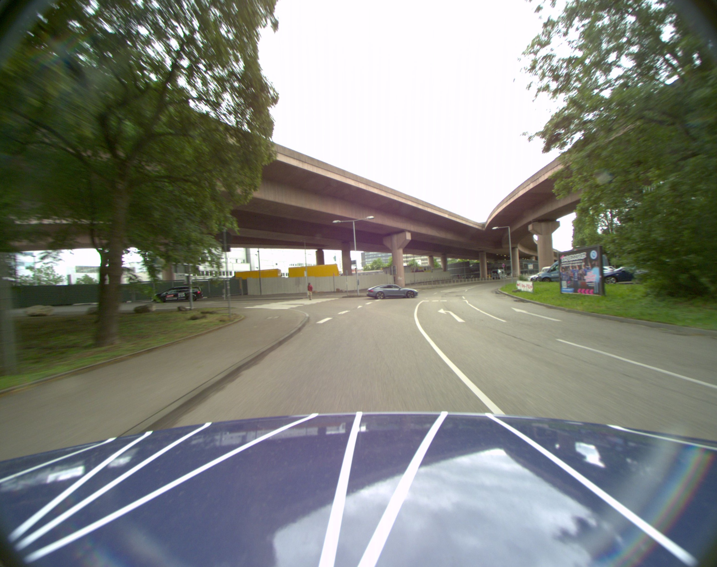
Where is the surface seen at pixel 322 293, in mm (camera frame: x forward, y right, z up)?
(36354, -5361, -983)

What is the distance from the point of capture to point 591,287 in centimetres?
1394

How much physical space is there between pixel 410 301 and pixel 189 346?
15.2 meters

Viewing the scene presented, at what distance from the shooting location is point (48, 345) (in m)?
8.67

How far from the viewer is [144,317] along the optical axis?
48.0 ft

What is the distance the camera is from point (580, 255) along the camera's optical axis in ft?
47.9

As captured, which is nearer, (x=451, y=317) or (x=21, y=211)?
(x=451, y=317)

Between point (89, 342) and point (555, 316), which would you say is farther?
point (555, 316)

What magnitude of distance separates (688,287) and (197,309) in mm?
25696

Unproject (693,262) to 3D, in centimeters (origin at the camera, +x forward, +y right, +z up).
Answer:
(816, 1082, 78)

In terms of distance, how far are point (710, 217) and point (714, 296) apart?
2.70m

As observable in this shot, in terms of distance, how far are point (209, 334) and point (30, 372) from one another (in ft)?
12.0

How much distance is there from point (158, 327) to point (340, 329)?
27.0 feet

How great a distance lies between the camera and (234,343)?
7.02m

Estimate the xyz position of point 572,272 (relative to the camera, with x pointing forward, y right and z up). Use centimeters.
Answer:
(1544, 1302, 82)

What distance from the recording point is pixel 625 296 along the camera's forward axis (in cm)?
1181

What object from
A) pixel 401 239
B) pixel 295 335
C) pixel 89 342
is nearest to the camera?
pixel 295 335

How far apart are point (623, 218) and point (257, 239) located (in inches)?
2021

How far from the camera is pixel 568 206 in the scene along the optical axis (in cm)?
3294

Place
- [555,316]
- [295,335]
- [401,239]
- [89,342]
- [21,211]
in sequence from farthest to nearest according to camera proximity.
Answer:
1. [401,239]
2. [21,211]
3. [555,316]
4. [89,342]
5. [295,335]

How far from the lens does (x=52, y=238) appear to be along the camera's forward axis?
12607mm

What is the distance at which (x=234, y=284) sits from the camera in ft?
114

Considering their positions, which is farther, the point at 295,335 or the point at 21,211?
the point at 21,211
